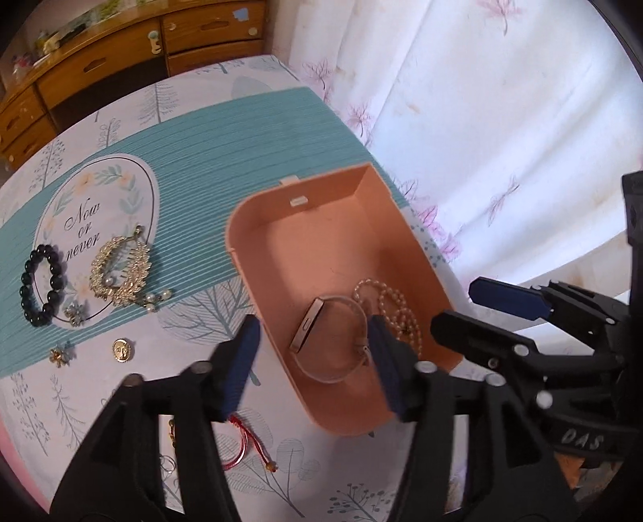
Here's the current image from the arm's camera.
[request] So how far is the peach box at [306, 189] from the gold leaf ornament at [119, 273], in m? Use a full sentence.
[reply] The direct distance between the peach box at [306, 189] and the gold leaf ornament at [119, 273] works out to 0.192 m.
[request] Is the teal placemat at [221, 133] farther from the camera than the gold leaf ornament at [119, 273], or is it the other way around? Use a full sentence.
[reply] Checking the teal placemat at [221, 133] against the gold leaf ornament at [119, 273], the farther from the camera turns out to be the teal placemat.
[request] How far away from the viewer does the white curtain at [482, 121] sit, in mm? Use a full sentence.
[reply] The camera is separated from the white curtain at [482, 121] by 239 mm.
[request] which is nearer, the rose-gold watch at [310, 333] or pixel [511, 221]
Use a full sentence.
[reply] In the comparison between the rose-gold watch at [310, 333] and pixel [511, 221], the closer to the camera is the rose-gold watch at [310, 333].
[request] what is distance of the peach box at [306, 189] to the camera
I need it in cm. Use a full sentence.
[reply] The camera sees the peach box at [306, 189] at a depth of 20.7 cm.
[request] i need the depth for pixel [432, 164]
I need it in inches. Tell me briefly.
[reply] The camera is separated from pixel [432, 164] by 13.9 in.
